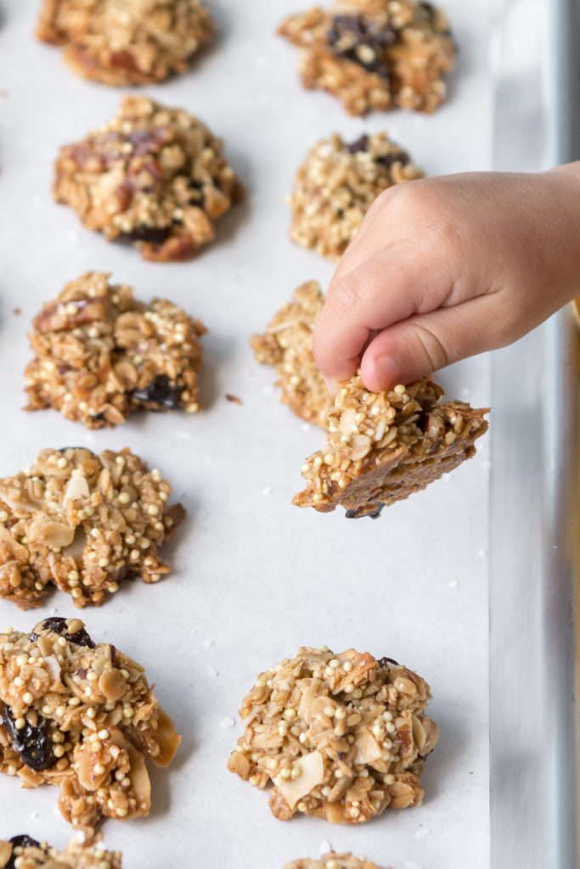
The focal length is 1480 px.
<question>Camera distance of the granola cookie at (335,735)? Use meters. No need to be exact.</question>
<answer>0.44 m</answer>
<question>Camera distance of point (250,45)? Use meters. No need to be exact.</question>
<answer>0.66 m</answer>
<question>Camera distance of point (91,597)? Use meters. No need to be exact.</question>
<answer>0.49 m</answer>
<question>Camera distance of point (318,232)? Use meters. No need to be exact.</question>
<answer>0.58 m</answer>
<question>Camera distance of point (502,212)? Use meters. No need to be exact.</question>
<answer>0.43 m</answer>
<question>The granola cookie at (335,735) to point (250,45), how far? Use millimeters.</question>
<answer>341 mm</answer>
